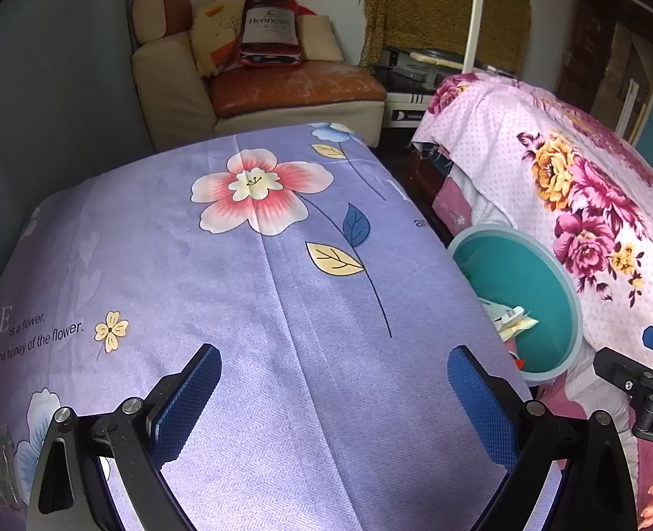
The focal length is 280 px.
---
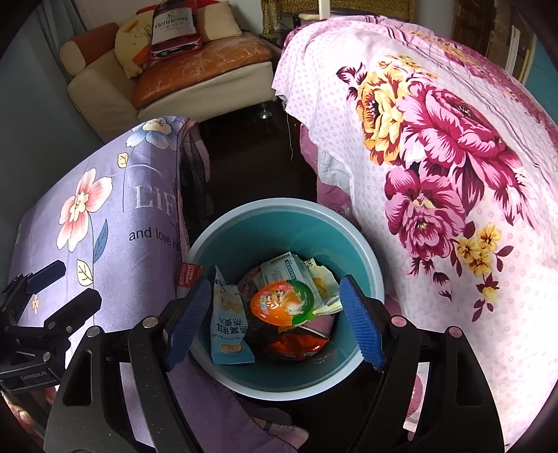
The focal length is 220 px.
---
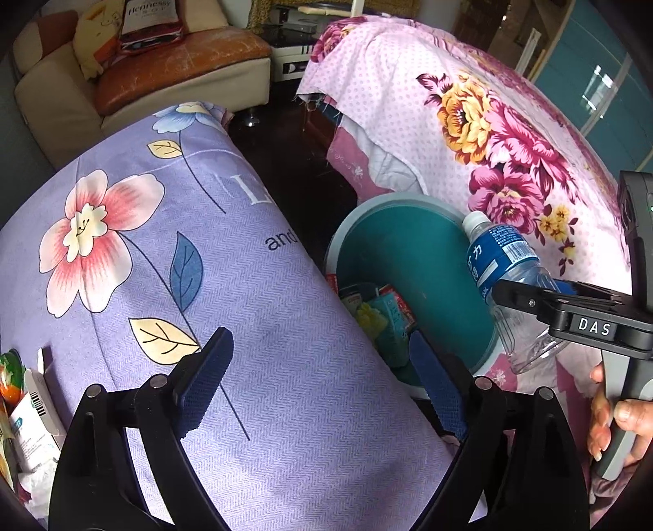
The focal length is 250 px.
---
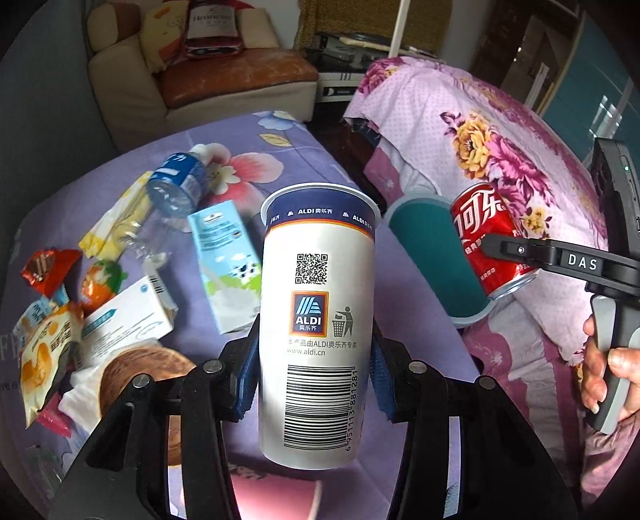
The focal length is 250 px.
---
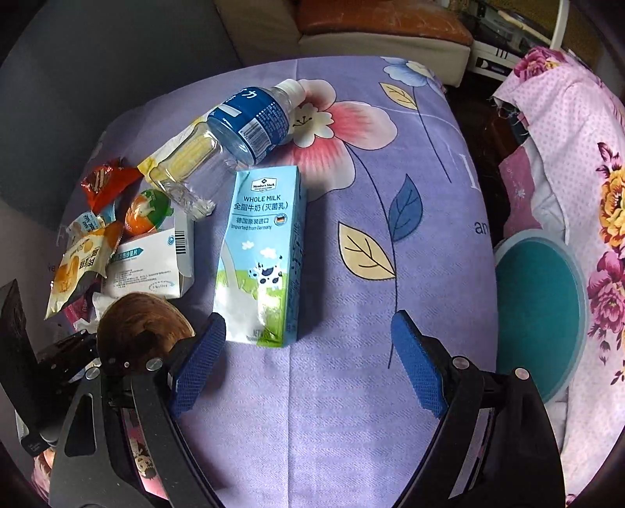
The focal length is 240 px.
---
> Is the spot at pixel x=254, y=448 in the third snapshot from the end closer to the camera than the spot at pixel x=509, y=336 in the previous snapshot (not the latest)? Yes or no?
yes
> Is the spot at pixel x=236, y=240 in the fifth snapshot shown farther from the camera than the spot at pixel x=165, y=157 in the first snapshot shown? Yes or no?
no
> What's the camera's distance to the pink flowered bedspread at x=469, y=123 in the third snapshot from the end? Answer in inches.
10.6 inches
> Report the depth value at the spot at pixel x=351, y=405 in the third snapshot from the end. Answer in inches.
5.3 inches
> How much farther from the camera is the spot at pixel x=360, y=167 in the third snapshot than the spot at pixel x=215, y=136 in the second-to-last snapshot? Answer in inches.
8.1 inches
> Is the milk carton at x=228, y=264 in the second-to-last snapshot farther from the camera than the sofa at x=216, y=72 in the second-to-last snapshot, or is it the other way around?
the sofa
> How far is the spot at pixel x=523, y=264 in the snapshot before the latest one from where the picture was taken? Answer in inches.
5.2 inches
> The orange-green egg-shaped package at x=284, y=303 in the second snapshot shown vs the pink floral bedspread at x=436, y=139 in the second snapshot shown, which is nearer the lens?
the pink floral bedspread
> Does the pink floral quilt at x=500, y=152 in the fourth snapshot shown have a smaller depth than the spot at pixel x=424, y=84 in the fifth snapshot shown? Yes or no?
no
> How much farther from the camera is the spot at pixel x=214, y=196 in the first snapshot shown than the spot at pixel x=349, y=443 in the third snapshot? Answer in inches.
6.8 inches
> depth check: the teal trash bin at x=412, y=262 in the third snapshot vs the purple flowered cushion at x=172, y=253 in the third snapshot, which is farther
the teal trash bin
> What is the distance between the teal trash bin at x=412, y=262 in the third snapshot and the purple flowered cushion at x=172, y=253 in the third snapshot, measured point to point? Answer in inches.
13.5 inches
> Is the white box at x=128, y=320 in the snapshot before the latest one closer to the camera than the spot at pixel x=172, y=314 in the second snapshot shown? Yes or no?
no
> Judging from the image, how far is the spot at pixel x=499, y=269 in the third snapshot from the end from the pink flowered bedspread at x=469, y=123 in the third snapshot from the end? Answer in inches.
9.7 inches
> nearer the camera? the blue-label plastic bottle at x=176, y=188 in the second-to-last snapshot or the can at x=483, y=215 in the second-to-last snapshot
the can
